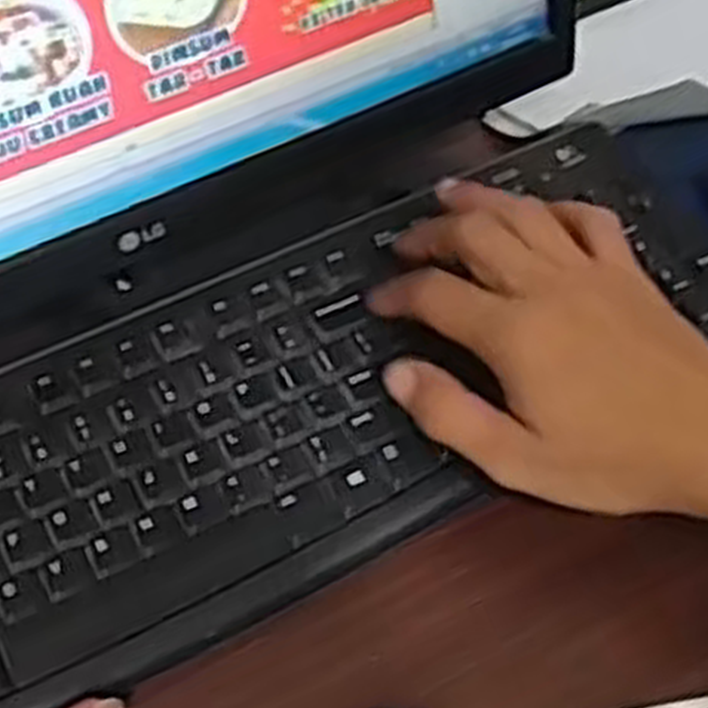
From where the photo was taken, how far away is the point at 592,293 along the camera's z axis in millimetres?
452

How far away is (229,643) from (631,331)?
7.56 inches

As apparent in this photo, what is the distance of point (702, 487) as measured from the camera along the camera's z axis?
16.46 inches

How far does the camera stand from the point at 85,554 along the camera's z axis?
18.05 inches

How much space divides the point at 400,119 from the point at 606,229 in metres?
0.162

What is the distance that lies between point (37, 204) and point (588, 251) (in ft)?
0.707

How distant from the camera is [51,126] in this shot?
1.439 ft

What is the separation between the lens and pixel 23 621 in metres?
0.442

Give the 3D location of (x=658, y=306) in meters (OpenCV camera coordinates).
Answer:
(0.117, -0.018, 0.459)

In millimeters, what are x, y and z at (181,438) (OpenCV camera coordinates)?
(-71, 35, 488)

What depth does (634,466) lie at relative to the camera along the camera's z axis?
42.7cm

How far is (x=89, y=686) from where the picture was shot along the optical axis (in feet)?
1.421

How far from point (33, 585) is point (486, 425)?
0.183 metres

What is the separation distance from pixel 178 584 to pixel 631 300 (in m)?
0.205

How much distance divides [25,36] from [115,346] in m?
0.148

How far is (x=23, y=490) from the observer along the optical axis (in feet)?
1.558

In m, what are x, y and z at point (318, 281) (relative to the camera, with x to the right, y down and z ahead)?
(-0.016, -0.033, 0.538)

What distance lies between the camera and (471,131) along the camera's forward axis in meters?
0.653
